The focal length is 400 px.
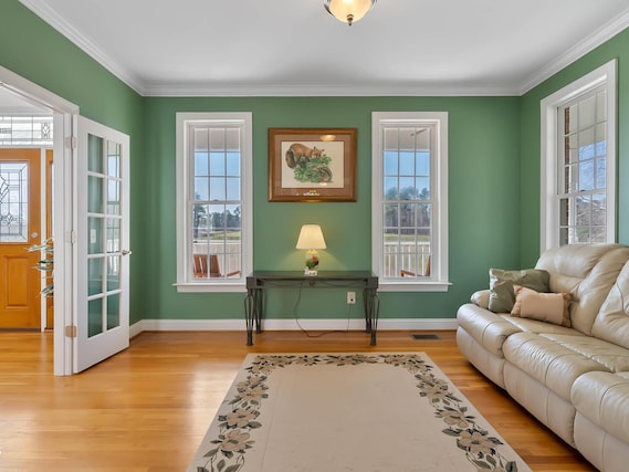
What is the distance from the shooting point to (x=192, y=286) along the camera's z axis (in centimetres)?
456

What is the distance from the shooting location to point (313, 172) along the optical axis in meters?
4.54

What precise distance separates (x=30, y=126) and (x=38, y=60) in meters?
2.37

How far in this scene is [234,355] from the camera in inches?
147

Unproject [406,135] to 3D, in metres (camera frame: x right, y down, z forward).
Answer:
(1.07, -1.18, 4.65)

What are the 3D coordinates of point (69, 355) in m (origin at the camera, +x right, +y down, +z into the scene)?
(-1.99, 0.97, 3.26)

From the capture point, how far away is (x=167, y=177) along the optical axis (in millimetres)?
4587

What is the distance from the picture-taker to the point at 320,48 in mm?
3552

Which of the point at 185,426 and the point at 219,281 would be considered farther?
the point at 219,281

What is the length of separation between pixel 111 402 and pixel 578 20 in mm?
4461

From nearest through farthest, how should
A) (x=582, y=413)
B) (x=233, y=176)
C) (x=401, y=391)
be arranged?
(x=582, y=413) < (x=401, y=391) < (x=233, y=176)

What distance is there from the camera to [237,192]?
183 inches

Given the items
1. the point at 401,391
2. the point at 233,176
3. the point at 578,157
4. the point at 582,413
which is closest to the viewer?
the point at 582,413

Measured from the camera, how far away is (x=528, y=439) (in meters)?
2.22

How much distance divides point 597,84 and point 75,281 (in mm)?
4709

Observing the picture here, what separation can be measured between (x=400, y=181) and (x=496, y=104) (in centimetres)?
140

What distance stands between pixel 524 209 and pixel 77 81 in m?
4.62

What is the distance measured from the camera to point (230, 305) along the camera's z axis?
4600mm

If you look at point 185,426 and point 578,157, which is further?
point 578,157

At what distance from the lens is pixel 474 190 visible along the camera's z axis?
15.0 feet

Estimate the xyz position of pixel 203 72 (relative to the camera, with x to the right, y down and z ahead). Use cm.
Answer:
(-114, -168, 412)

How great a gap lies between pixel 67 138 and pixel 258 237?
2039mm
